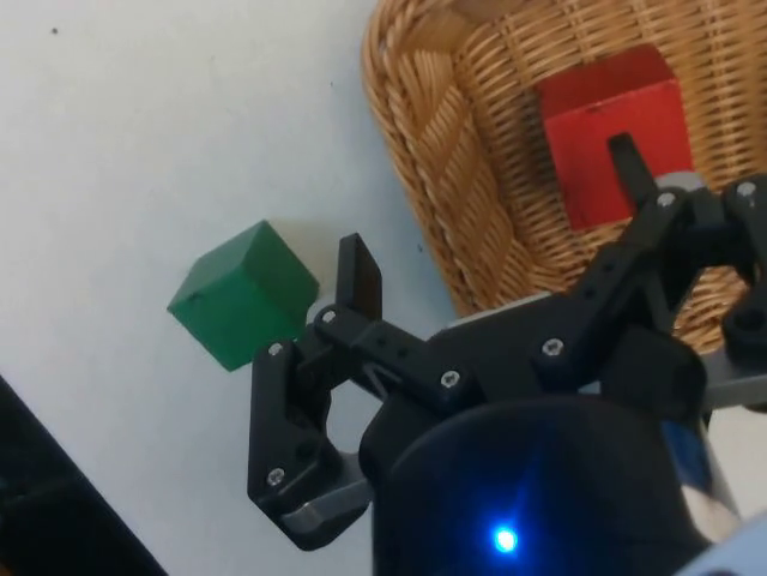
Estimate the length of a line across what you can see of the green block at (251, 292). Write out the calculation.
True size ≈ 6.8 cm
Edges: (198, 340), (295, 254)
Apparent size = √((295 − 198)² + (340 − 254)²) = 130 px
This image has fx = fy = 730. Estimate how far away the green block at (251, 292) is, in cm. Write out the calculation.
Distance = focal length × true size / apparent size = 730 × 6.8 / 130 = 38.2 cm
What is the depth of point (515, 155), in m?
0.336
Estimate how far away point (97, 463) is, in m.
0.508
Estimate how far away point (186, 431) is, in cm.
48.0
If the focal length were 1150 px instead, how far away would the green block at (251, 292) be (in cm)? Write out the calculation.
Distance = focal length × true size / apparent size = 1150 × 6.8 / 130 = 60.2 cm
